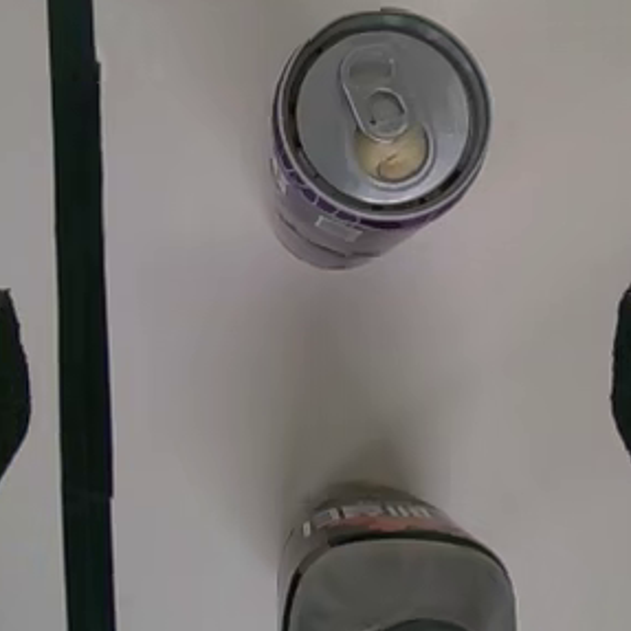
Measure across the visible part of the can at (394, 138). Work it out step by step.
True span ≈ 5.5 cm
Opposite edges: (273, 138), (486, 138)
Apparent span = 486 − 273 = 213 px
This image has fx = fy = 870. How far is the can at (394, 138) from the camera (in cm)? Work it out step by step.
Depth = focal length × true span ÷ apparent span = 870 × 5.5 ÷ 213 = 22.5 cm
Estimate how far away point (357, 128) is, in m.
0.218
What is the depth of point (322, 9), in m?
0.374
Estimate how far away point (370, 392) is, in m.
0.363
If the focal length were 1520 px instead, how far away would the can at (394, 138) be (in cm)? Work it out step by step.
Depth = focal length × true span ÷ apparent span = 1520 × 5.5 ÷ 213 = 39.2 cm
